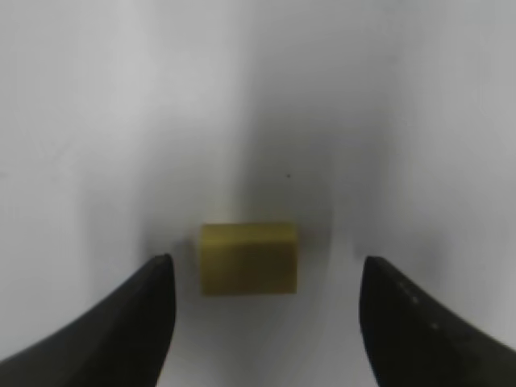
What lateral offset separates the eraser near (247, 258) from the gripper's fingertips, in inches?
left 0.2 inches

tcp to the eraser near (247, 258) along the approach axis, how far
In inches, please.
about 0.3 inches

